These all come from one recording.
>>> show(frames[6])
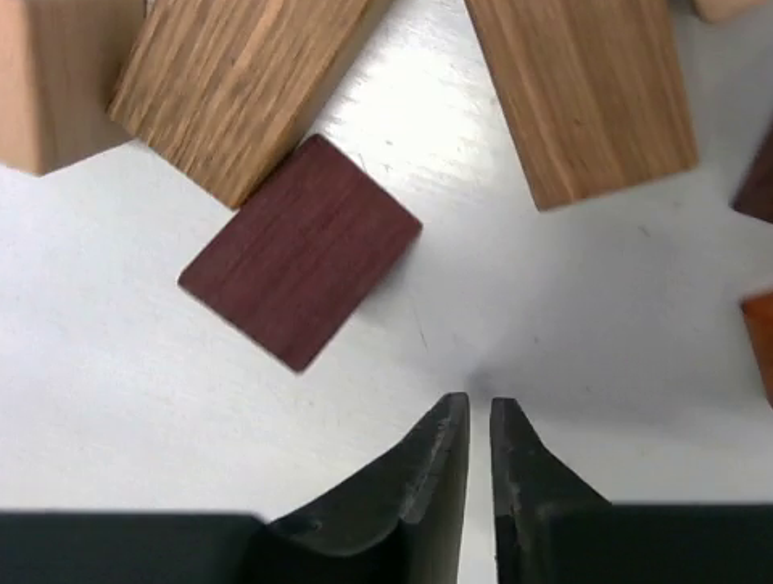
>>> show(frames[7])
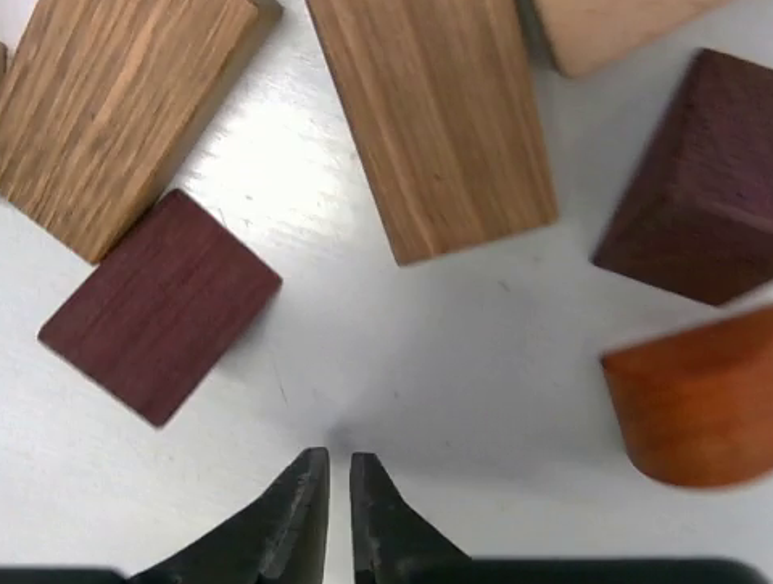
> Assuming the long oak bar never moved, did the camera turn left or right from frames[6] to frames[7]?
right
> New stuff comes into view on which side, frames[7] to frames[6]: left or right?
left
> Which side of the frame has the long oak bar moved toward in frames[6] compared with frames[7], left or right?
right
